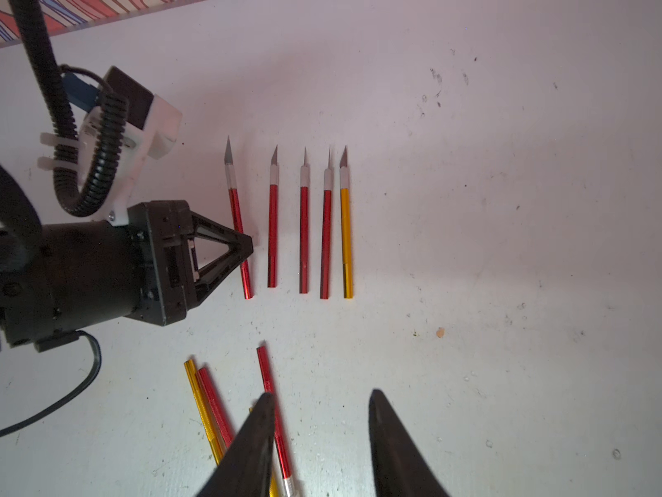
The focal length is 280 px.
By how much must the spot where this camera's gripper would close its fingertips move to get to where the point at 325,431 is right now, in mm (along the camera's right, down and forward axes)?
(-3, 89, 132)

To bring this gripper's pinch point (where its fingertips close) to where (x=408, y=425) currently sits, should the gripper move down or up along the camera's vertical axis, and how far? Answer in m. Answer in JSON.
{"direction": "down", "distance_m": 0.078}

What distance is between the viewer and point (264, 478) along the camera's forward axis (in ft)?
0.208

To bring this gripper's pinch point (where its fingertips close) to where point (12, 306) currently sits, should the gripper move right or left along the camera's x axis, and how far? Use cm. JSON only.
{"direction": "left", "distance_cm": 14.9}

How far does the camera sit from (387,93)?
0.285 meters

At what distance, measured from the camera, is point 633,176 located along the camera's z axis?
9.04 inches

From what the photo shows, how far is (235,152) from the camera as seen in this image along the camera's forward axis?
0.991ft

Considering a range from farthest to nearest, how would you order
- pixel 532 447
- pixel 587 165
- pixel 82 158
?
pixel 587 165, pixel 532 447, pixel 82 158

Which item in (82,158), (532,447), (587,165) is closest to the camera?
(82,158)

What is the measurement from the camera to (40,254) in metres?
0.137

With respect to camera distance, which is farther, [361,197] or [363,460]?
[361,197]

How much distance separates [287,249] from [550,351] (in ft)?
0.740

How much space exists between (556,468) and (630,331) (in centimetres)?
10.6

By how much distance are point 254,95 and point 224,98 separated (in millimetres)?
38

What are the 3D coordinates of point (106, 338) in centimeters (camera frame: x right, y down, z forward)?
(-23.3, 8.7, 28.0)

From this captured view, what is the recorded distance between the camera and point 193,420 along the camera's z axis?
0.247 m

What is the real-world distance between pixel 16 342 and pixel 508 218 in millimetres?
332

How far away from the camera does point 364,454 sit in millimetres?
219

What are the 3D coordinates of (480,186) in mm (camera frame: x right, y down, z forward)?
(131, -51, 248)

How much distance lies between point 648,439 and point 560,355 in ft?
0.213

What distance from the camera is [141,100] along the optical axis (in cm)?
18.2

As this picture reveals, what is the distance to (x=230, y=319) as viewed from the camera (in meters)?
0.262

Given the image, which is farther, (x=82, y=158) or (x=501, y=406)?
(x=501, y=406)

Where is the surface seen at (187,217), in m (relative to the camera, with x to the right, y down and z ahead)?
(-0.096, -0.019, 0.182)

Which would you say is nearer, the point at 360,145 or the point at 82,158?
the point at 82,158

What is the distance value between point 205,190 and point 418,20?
0.933 feet

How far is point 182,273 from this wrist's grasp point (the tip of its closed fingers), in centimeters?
12.9
